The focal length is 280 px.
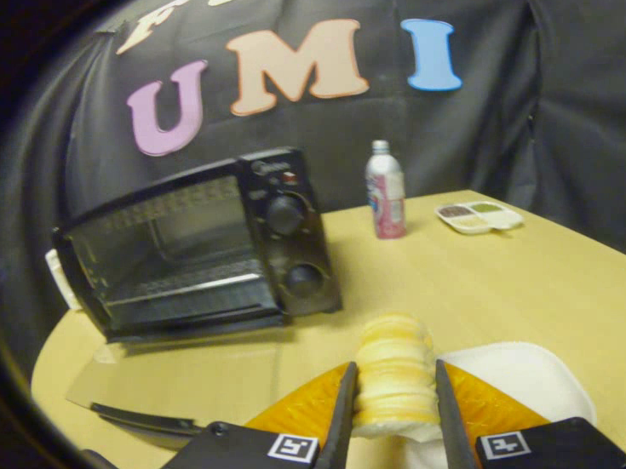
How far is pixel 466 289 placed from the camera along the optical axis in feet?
0.99

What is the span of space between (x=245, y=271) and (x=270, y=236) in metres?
0.11

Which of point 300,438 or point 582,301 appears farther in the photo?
point 582,301

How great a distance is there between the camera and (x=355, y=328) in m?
0.28

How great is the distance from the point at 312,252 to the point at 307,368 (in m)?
0.13

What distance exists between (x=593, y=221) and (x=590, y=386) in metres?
0.65

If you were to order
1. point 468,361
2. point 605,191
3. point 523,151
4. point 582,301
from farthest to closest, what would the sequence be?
point 523,151 > point 605,191 > point 582,301 > point 468,361

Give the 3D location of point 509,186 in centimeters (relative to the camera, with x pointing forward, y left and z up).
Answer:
(73.0, -61.9, 19.8)

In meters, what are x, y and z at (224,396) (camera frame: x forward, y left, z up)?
(0.224, 0.103, -0.174)

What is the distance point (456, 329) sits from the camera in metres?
0.24

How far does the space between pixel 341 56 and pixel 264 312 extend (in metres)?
0.70

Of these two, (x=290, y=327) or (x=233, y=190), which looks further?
(x=290, y=327)

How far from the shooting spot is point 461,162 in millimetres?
687

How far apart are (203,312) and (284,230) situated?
0.17 metres

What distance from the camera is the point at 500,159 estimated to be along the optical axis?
0.69 m

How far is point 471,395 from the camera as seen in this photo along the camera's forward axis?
3.28 inches

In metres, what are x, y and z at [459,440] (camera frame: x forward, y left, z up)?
(0.054, -0.039, -0.074)

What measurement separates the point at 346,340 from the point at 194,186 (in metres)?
0.23

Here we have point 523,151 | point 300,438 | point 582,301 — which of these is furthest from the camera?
point 523,151

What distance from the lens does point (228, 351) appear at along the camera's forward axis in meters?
0.29

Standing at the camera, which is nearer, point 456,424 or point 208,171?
point 456,424

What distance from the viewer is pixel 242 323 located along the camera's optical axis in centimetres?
29.1

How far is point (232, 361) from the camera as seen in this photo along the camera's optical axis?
27.0 cm
